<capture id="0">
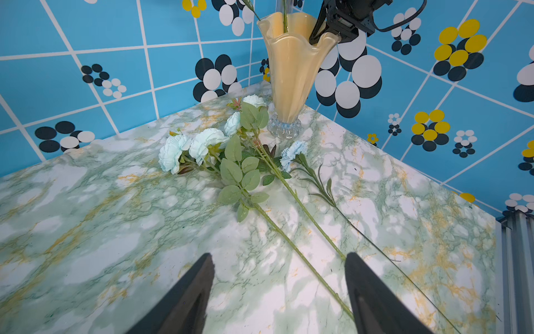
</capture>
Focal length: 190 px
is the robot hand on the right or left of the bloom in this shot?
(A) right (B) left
A
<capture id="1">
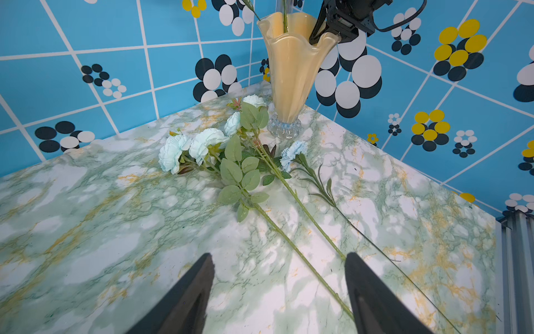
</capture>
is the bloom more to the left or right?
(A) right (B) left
B
